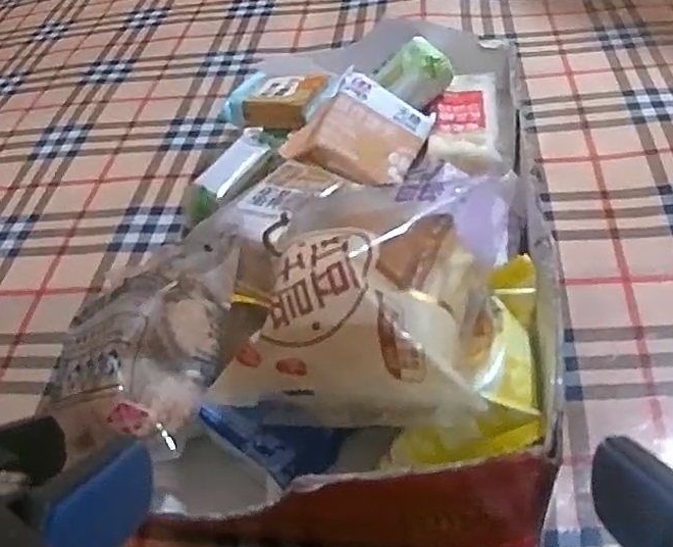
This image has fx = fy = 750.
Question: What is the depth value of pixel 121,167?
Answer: 466 millimeters.

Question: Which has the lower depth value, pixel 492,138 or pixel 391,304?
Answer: Pixel 391,304.

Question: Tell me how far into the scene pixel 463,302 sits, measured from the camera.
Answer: 255 millimeters.

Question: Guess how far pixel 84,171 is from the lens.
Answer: 468 millimeters.

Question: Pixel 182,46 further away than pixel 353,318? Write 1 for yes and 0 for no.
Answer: 1

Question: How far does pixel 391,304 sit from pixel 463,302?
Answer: 29 millimeters.

